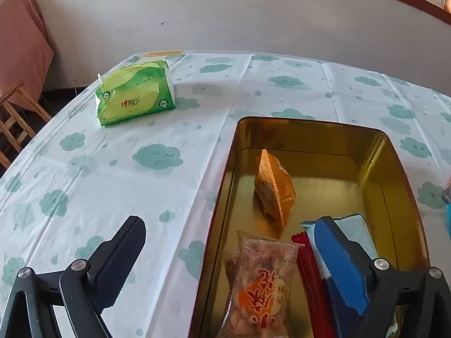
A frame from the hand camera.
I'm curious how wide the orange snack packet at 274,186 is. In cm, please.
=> 3.4 cm
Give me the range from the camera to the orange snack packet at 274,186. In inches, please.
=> 7.0 in
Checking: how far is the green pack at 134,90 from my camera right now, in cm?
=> 31.0 cm
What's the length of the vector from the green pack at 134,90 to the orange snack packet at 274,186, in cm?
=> 26.0 cm
